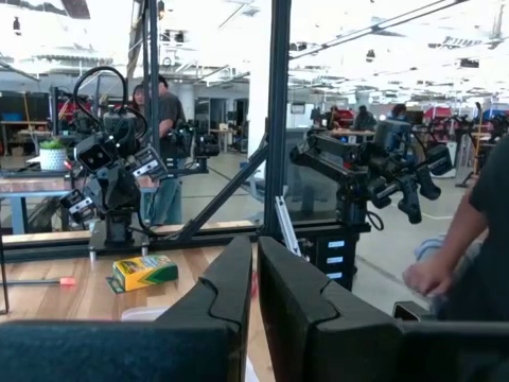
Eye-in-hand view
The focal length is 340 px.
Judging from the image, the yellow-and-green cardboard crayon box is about 109 mm long.
